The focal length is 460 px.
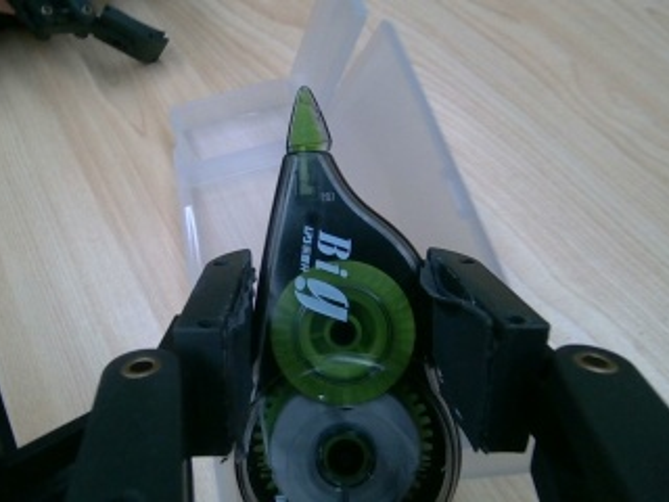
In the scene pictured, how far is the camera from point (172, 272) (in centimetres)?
22.9

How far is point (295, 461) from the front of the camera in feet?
0.276

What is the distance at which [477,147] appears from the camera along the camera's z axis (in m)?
0.251

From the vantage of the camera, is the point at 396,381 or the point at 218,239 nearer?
the point at 396,381

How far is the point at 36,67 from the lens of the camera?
11.43 inches

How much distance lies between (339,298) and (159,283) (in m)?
0.165

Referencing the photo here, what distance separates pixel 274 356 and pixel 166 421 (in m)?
0.035

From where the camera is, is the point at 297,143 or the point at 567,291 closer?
the point at 297,143

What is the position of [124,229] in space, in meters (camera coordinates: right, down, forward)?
(-0.115, -0.012, 0.240)

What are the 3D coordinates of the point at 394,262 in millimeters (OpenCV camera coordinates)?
(12, 2, 92)

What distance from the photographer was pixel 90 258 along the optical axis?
23.4 centimetres

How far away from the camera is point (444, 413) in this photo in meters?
0.088

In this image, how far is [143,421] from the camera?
0.177 feet

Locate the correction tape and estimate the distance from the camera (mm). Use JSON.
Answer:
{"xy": [333, 304], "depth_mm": 89}

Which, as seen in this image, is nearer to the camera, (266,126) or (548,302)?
(548,302)

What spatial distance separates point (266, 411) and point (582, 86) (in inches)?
10.34

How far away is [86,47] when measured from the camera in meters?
0.296

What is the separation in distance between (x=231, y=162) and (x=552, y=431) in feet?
0.726
